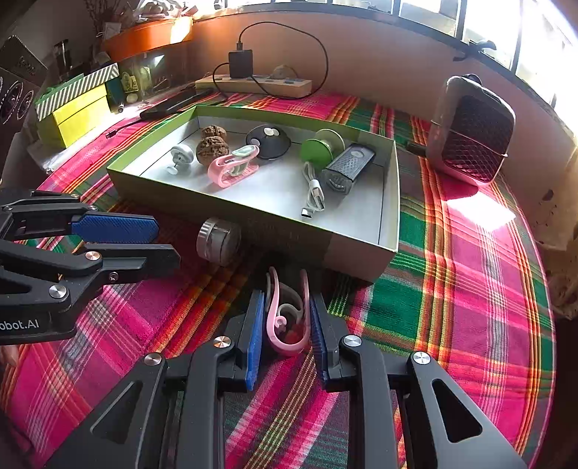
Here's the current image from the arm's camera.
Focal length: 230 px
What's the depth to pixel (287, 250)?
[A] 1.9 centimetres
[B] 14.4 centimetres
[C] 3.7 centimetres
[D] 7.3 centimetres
[B] 14.4 centimetres
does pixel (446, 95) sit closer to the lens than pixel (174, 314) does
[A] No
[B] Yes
[A] No
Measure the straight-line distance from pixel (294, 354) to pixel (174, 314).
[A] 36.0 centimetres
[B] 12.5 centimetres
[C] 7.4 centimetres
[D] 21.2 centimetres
[C] 7.4 centimetres
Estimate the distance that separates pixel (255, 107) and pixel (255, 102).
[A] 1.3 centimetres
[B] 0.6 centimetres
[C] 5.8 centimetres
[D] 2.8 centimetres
[D] 2.8 centimetres
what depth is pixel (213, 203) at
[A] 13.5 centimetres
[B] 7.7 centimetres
[A] 13.5 centimetres
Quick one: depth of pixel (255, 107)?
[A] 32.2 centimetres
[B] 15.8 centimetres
[A] 32.2 centimetres
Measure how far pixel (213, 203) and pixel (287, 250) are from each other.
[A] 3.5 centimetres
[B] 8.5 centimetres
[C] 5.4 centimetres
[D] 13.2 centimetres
[C] 5.4 centimetres
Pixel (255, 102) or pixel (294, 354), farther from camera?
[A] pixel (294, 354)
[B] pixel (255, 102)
[B] pixel (255, 102)
